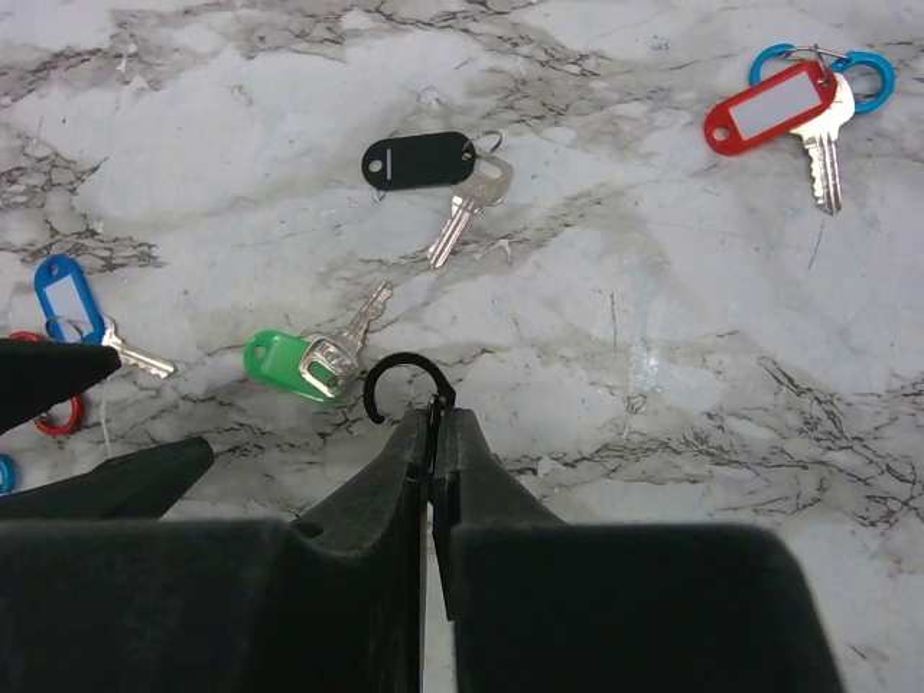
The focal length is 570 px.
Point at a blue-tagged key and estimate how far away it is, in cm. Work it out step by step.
Location: (62, 289)
Edge pixels: (45, 313), (90, 292)
Span in pixels = sqrt((90 - 45)^2 + (313 - 292)^2) = 50 px
Physical span: about 2.3 cm
Depth = focal length * physical span / span in pixels = 570 * 2.3 / 50 = 26.2 cm
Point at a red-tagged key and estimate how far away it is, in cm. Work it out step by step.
Location: (797, 94)
Edge pixels: (758, 84), (782, 133)
Span in pixels = sqrt((782 - 758)^2 + (133 - 84)^2) = 55 px
Physical span: about 2.2 cm
Depth = focal length * physical span / span in pixels = 570 * 2.2 / 55 = 22.8 cm
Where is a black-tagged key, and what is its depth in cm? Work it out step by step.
Location: (412, 162)
Edge pixels: (362, 168), (475, 155)
Span in pixels = sqrt((475 - 362)^2 + (168 - 155)^2) = 114 px
Physical span: about 4.9 cm
Depth = focal length * physical span / span in pixels = 570 * 4.9 / 114 = 24.5 cm
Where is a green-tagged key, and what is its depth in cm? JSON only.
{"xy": [315, 367], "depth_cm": 23.7}
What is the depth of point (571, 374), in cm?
22.8
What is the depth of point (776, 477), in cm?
21.7
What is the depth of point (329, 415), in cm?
23.8
